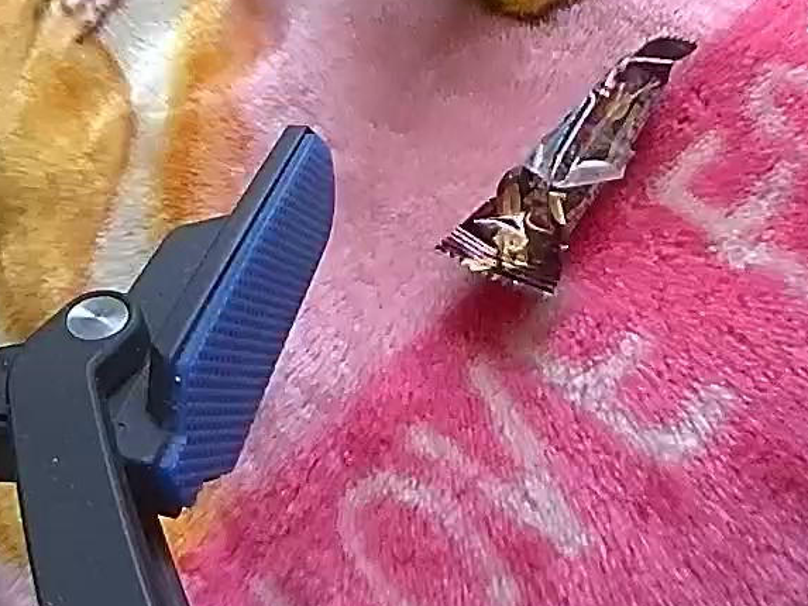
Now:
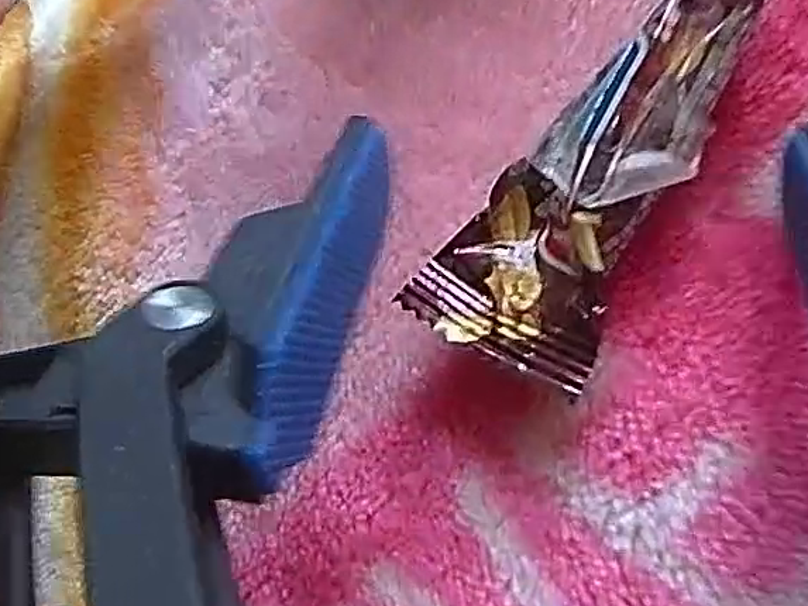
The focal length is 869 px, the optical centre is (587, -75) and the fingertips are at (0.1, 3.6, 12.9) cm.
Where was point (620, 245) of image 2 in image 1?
[576, 216]
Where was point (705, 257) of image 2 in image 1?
[628, 227]
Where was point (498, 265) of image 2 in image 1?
[500, 229]
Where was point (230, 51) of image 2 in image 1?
[304, 109]
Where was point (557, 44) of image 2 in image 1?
[537, 106]
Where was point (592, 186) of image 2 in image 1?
[561, 177]
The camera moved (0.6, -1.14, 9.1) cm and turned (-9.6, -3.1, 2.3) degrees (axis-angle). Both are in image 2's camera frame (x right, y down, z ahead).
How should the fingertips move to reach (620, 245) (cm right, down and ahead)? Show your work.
Same point in image 1: (576, 216)
Lens distortion: small
Without the rotation = (576, 216) rotated by (9.6, 3.1, -2.3) degrees = (631, 61)
Parallax in y = 61 − 245 = -184 px
Pixels from centre = 61 − (-75) = 136 px
Depth = (focal length × move down − pixels from centre × move ahead) ÷ parallax = (869 × (-1.14) − 136 × 9.1) ÷ (-184) = (-990.66 − 1237.6) ÷ (-184) = -2228.26 ÷ (-184) = 12.1 cm
Right of the camera ≈ 0.5 cm
Down from the camera ≈ 4.7 cm
Offset = (right, down, depth) − fingertips = (0.5, 4.7, 12.1) − (0.1, 3.6, 12.9) = (0.4, 1.1, -0.8) cm
Would closing now pinch that exact spot? yes
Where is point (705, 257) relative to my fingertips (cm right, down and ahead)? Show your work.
Same point in image 1: (628, 227)
Lens distortion: significant, but it mostly cancels in the depth
Without the rotation = (628, 227) rotated by (9.6, 3.1, -2.3) degrees = (681, 70)
Parallax in y = 70 − 257 = -187 px
Pixels from centre = 70 − (-75) = 145 px
Depth = (focal length × move down − pixels from centre × move ahead) ÷ parallax = (869 × (-1.14) − 145 × 9.1) ÷ (-187) = (-990.66 − 1319.5) ÷ (-187) = -2310.16 ÷ (-187) = 12.4 cm
Right of the camera ≈ 1.8 cm
Down from the camera ≈ 5.0 cm
Offset = (right, down, depth) − fingertips = (1.8, 5.0, 12.4) − (0.1, 3.6, 12.9) = (1.7, 1.4, -0.5) cm
Would closing now pinch that exact spot? maybe
